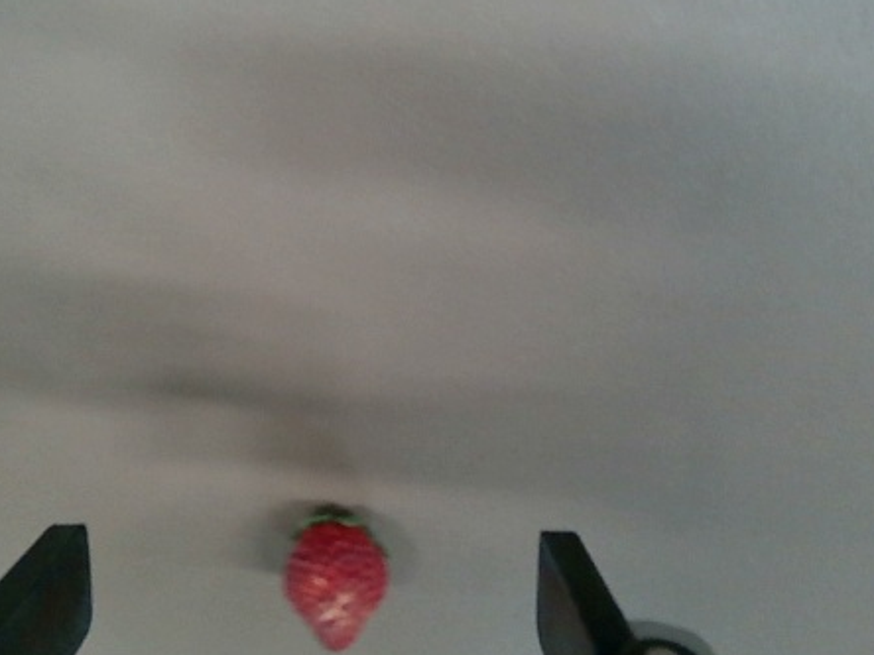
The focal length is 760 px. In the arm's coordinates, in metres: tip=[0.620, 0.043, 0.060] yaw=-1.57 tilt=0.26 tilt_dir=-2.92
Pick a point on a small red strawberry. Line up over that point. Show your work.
Small red strawberry: pixel (337, 563)
Where the gripper would land: (318, 398)
Error right in the picture ~ 0.004 m
Error up in the picture ~ -0.045 m
Picture right, in the arm's axes = (cos(yaw), sin(yaw)) = (cos(-1.57), sin(-1.57)) = (0.001, -1.000)
Picture up, in the arm's axes = (-sin(yaw), cos(yaw)) = (1.000, 0.001)
Move = error right * picture right + error up * picture up = 0.004 * (0.001, -1.000) + (-0.045) * (1.000, 0.001) = (-0.045, -0.004) m
Target = tip + move = (0.620, 0.043) + (-0.045, -0.004) = (0.575, 0.039) m
Distance to move = sqrt((-0.045)**2 + (-0.004)**2) = 0.045 m
Already lined up (within 0.02 m)? 0.045 >= 0.02, so no
